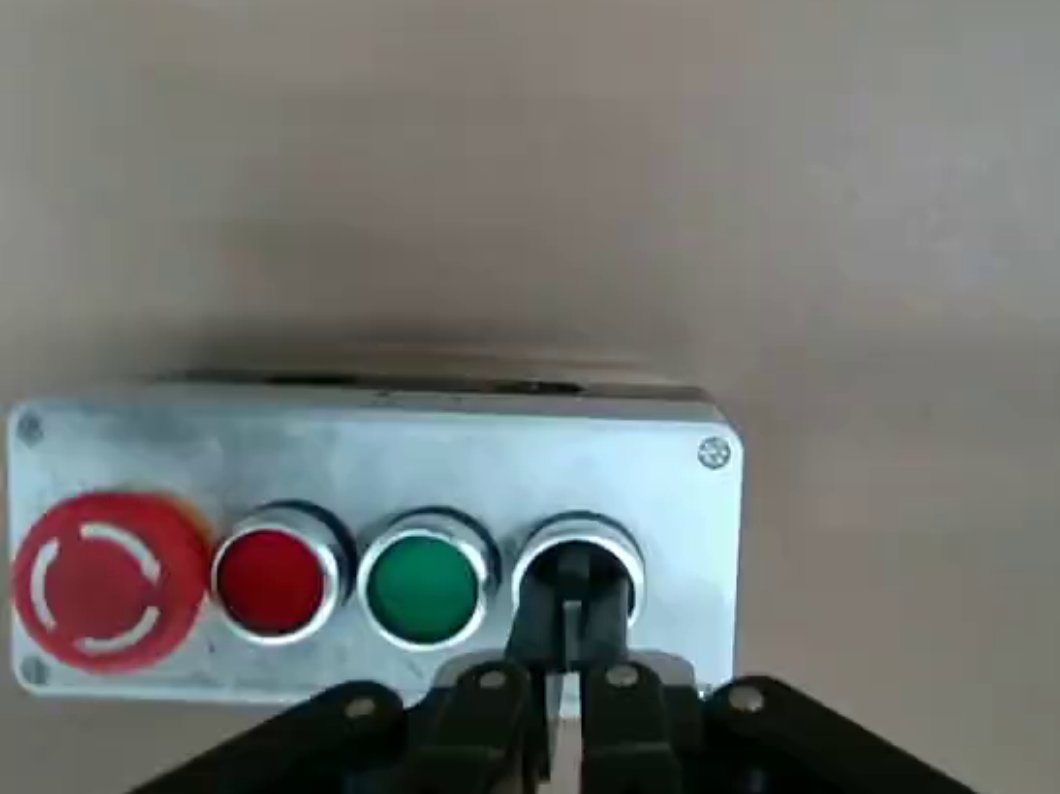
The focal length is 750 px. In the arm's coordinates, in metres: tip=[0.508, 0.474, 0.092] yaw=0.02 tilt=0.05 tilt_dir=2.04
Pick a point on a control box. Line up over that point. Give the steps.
Control box: pixel (371, 547)
Spot straight below the gripper: (601, 503)
Error right in the picture ≈ -0.045 m
Error up in the picture ≈ 0.013 m, ignoring height (the point only appears below the landing spot because of the viewpoint)
Picture right, in the arm's axes = (cos(yaw), sin(yaw)) = (cos(0.02), sin(0.02)) = (1.000, 0.020)
Picture up, in the arm's axes = (-sin(yaw), cos(yaw)) = (-0.020, 1.000)
Move = error right × picture right + error up × picture up = -0.045 × (1.000, 0.020) + 0.013 × (-0.020, 1.000) = (-0.045, 0.012) m
Goal = tip + move = (0.508, 0.474) + (-0.045, 0.012) = (0.463, 0.486) m
Distance to move = √((-0.045)² + 0.012²) = 0.047 m
Lined up before the move (within 0.02 m)? 0.047 ≥ 0.02, so no
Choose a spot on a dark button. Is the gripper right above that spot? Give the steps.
Dark button: pixel (576, 572)
Spot straight below the gripper: (601, 503)
Error right in the picture ≈ -0.001 m
Error up in the picture ≈ 0.008 m, ignoring height (the point only appears below the landing spot because of the viewpoint)
Picture right, in the arm's axes = (cos(yaw), sin(yaw)) = (cos(0.02), sin(0.02)) = (1.000, 0.020)
Picture up, in the arm's axes = (-sin(yaw), cos(yaw)) = (-0.020, 1.000)
Move = error right × picture right + error up × picture up = -0.001 × (1.000, 0.020) + 0.008 × (-0.020, 1.000) = (-0.001, 0.008) m
Goal = tip + move = (0.508, 0.474) + (-0.001, 0.008) = (0.507, 0.482) m
Distance to move = √((-0.001)² + 0.008²) = 0.008 m
Lined up (within 0.02 m)? 0.008 < 0.02, so yes
